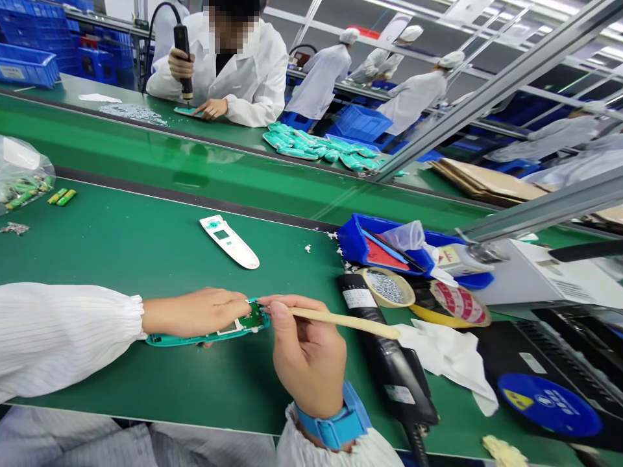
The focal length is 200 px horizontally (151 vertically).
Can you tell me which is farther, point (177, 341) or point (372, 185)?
point (372, 185)

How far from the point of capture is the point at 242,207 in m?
0.38

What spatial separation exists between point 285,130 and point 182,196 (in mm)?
625

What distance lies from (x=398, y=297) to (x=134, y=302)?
0.39 m

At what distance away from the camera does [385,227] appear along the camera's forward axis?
0.49m

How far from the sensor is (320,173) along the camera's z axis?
791 millimetres

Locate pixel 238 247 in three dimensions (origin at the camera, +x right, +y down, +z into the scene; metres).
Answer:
(-0.102, 0.030, 0.309)

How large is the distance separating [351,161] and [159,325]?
824 millimetres

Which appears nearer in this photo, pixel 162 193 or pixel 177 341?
pixel 177 341

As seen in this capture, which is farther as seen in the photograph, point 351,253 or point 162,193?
point 351,253

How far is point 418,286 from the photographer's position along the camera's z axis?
17.66 inches

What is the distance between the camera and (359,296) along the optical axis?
1.146ft

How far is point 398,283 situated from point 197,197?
39.4cm

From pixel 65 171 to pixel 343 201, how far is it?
0.76 m

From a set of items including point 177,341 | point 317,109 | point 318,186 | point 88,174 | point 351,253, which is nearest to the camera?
point 177,341

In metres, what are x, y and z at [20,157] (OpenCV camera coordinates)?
(-0.348, -0.135, 0.128)

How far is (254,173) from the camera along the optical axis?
2.257ft

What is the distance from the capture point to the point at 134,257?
0.21m

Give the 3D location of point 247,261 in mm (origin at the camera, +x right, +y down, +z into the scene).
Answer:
(-85, 56, 298)

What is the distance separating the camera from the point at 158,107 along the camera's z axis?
1.810ft

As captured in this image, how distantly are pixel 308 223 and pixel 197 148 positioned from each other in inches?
32.12

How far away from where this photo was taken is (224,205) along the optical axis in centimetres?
35.5

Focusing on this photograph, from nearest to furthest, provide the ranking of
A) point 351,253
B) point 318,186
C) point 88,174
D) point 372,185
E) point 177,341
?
point 177,341 → point 88,174 → point 351,253 → point 318,186 → point 372,185
